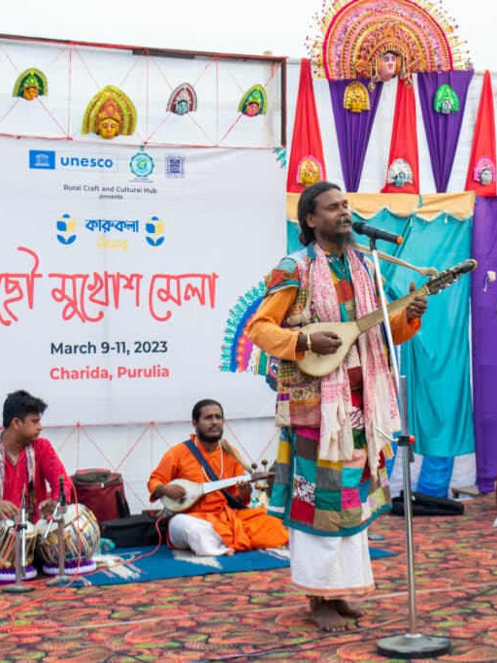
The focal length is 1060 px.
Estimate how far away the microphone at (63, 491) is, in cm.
545.7
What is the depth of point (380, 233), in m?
3.742
